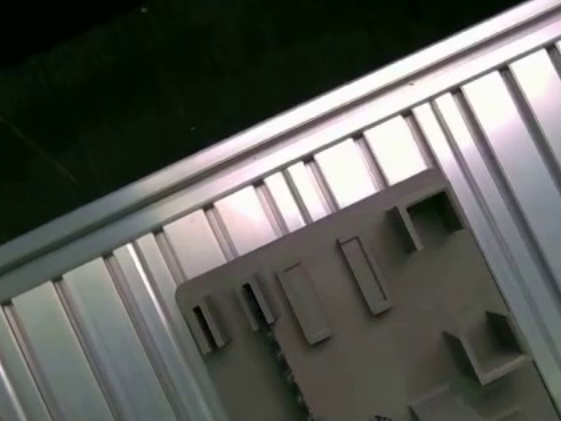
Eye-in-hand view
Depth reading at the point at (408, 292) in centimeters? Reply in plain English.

Along the camera's viewing axis, the point at (408, 292) is 36.3 cm out.

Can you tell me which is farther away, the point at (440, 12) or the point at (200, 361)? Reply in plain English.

Comparing how far the point at (440, 12) and the point at (200, 361) are from the camera, the farther is the point at (440, 12).

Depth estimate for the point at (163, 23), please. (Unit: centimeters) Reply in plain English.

The range from the camera to the point at (163, 23) is 125.0 cm.

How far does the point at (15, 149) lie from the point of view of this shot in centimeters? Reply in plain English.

The point at (15, 149) has a depth from the camera of 124.3 cm.

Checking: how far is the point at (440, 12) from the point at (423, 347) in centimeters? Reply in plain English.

From the point at (440, 12) to the point at (423, 347) it is 103.7 cm.

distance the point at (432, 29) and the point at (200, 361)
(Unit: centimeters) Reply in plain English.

distance from the point at (432, 29) to the point at (200, 361) is roughly 105.0 cm

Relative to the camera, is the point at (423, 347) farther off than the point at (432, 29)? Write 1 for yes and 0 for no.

0

